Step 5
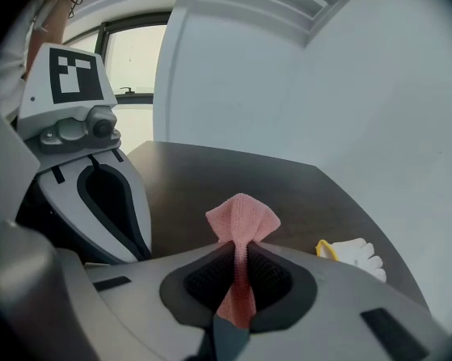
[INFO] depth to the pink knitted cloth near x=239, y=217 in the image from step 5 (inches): 4.3
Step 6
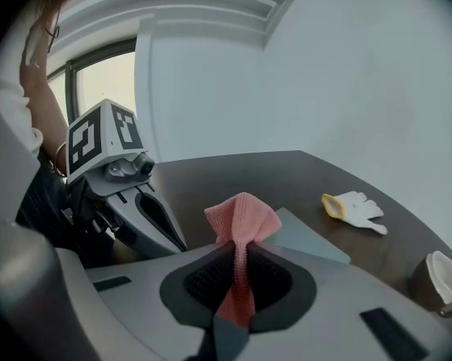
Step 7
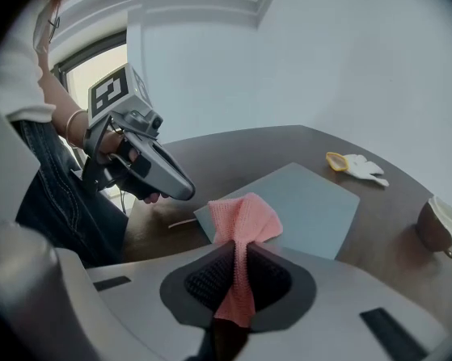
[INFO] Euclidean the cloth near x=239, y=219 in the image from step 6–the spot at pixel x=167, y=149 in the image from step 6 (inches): 44.9
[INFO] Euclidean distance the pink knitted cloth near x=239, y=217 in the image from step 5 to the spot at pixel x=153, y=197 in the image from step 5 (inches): 7.3
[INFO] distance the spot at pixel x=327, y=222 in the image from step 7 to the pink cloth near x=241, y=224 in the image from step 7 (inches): 4.6
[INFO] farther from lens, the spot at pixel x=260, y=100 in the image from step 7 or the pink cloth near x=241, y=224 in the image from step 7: spot at pixel x=260, y=100 in the image from step 7
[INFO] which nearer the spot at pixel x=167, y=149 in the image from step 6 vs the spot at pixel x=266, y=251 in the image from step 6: spot at pixel x=266, y=251 in the image from step 6
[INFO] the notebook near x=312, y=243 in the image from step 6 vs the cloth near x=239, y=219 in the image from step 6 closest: cloth
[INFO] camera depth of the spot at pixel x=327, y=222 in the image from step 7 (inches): 4.9
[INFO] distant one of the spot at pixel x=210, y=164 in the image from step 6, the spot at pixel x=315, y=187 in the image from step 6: spot at pixel x=210, y=164 in the image from step 6
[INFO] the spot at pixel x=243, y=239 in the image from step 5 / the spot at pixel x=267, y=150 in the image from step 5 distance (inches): 42.6
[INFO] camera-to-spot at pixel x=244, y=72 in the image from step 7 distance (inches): 34.2
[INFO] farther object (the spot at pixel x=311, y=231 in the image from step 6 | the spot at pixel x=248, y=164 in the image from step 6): spot at pixel x=248, y=164 in the image from step 6
